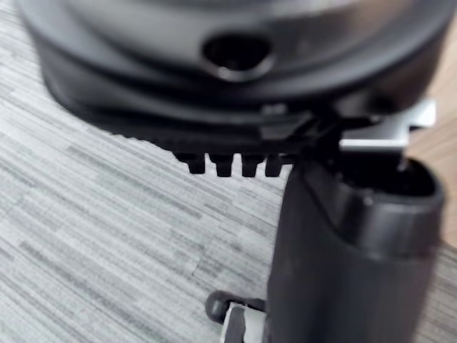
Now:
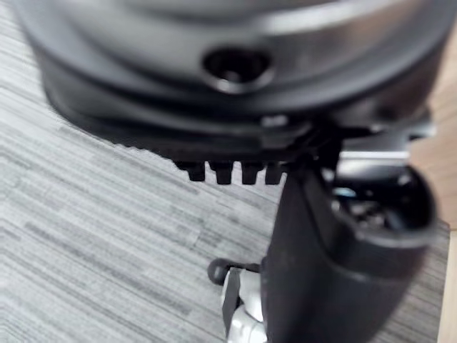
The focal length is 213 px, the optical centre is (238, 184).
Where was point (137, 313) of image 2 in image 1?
out of view
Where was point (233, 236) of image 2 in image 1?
[234, 265]
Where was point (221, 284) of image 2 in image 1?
[220, 322]
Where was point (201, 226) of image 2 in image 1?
[201, 253]
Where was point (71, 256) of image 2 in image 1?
[62, 280]
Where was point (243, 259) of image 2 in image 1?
[245, 292]
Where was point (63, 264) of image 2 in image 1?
[52, 289]
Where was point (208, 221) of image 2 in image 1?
[209, 247]
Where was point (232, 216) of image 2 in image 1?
[234, 243]
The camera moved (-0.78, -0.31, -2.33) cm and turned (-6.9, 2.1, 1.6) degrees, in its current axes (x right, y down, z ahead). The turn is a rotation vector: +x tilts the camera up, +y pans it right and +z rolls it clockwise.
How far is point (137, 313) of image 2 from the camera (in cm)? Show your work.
Same point in image 1: out of view, so can't triangulate
Depth ≈ 46.2 cm
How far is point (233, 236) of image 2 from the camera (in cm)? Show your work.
Same point in image 1: (234, 265)
Lens distortion: small
With the camera's turn undone = (234, 265) rotated by (6.9, -2.1, -1.6) degrees = (228, 237)
Disparity in x = 228 − 233 = -5 px, too small to triangulate
Depth ≈ 51.5 cm
